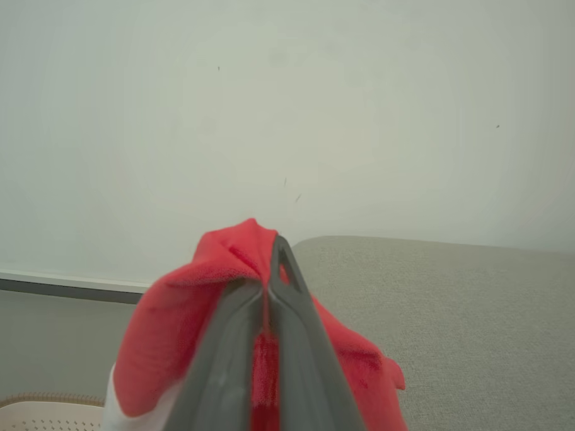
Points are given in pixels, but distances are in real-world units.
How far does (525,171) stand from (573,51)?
0.225m

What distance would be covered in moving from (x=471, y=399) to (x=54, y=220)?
2.839 feet

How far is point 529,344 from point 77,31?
84.6 centimetres

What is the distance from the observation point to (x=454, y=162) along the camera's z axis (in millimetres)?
653

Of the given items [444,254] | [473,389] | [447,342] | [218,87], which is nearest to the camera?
[473,389]

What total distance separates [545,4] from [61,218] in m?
1.061

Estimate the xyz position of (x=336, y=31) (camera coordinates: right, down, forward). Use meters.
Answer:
(0.087, -0.326, 0.563)

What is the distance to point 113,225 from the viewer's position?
2.347ft

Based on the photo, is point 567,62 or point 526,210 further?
point 526,210

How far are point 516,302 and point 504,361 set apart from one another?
4.72 inches

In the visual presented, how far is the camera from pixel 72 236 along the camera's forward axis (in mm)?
726

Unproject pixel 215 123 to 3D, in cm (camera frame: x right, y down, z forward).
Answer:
(-14.6, -18.6, 62.7)

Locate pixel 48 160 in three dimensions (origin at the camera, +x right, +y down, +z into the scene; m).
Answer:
(-0.526, -0.122, 0.655)

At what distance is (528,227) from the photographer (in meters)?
0.704

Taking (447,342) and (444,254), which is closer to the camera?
(447,342)

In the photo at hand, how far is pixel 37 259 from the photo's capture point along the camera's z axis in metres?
0.752

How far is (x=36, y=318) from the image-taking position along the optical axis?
718mm

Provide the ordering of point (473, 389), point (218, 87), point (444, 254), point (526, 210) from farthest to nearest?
point (526, 210)
point (218, 87)
point (444, 254)
point (473, 389)

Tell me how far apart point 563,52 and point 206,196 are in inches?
29.00

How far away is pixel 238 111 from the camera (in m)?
0.620

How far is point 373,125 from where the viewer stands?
0.627 metres

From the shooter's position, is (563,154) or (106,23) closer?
(106,23)

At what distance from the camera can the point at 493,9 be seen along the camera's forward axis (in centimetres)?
53.9
